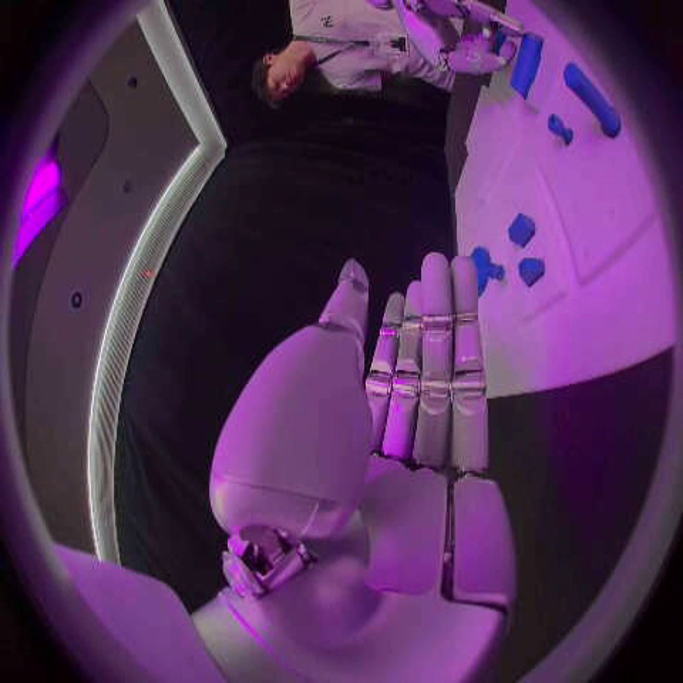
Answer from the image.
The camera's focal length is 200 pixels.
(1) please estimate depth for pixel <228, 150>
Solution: 50.1 in
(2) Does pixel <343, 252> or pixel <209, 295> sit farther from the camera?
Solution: pixel <209, 295>
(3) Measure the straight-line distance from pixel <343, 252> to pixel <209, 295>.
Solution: 27.1 in
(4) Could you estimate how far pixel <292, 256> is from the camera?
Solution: 29.5 in
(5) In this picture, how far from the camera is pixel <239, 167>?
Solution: 43.0 in
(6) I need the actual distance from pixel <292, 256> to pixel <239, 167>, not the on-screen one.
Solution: 40.1 in
